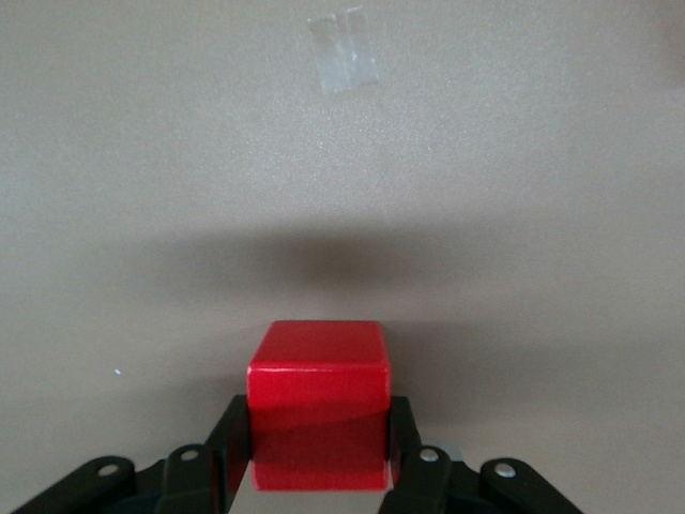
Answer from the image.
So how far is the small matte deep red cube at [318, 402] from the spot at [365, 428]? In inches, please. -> 0.7
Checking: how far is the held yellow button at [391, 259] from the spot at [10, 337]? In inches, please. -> Can't see any held yellow button
